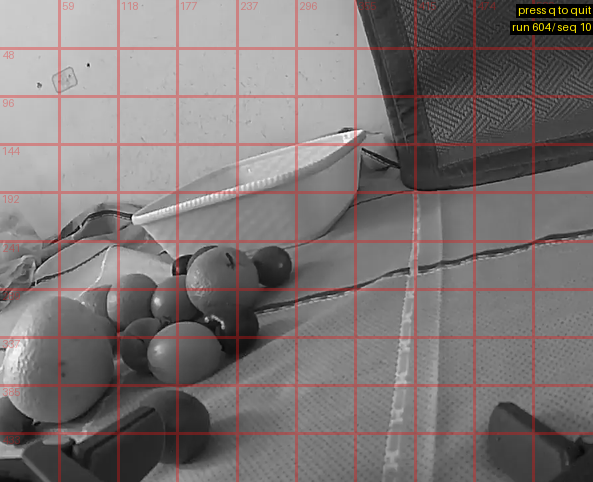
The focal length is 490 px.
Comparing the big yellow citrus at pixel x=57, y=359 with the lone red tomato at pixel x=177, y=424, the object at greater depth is the big yellow citrus.
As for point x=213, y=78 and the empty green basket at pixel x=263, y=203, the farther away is point x=213, y=78.
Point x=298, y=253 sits 34.4 cm from the camera.
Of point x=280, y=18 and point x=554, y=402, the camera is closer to point x=554, y=402.
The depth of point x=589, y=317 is 17.5 cm.
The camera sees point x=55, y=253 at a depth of 58.9 cm.
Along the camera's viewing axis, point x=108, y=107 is 54.8 cm out.
